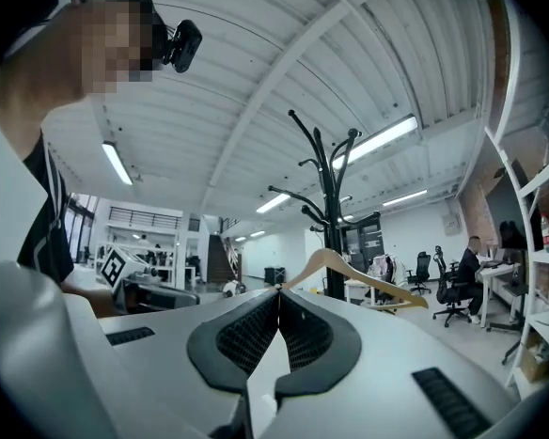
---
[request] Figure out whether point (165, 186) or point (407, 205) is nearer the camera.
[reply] point (165, 186)
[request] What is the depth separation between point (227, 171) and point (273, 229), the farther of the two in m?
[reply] 3.04
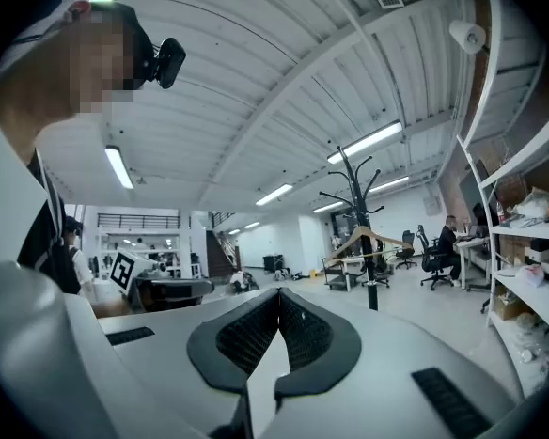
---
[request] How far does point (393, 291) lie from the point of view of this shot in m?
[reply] 2.17
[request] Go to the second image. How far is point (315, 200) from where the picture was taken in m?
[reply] 5.34
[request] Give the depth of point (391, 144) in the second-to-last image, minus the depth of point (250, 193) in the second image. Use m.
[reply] -2.30
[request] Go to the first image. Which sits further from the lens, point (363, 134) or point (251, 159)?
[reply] point (251, 159)
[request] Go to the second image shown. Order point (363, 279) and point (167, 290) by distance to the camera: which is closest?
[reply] point (167, 290)
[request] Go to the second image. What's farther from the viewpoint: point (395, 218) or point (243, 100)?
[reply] point (395, 218)
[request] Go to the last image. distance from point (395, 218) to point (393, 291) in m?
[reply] 3.36
